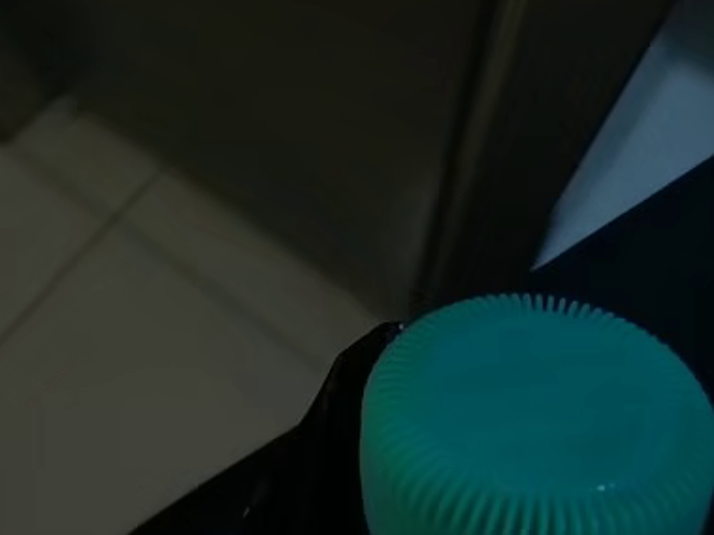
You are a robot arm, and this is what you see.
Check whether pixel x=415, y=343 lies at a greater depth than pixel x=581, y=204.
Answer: No.
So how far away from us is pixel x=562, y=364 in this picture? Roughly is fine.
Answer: Estimated at 7 centimetres.
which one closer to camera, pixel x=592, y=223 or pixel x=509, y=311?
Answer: Pixel x=509, y=311.
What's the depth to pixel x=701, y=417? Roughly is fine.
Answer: Close to 7 centimetres.
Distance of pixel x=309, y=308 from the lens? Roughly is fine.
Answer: It's 88 centimetres away.
